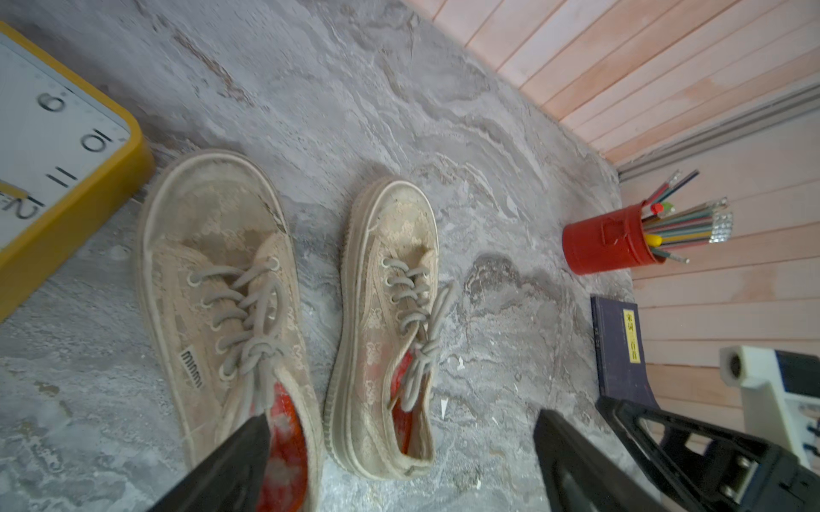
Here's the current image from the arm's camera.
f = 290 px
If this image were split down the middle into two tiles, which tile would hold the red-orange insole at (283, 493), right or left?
Left.
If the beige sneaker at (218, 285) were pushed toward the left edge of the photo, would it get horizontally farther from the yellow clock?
No.
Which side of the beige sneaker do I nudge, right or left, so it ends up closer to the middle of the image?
Left.
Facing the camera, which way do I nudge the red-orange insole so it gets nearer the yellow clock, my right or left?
Right.
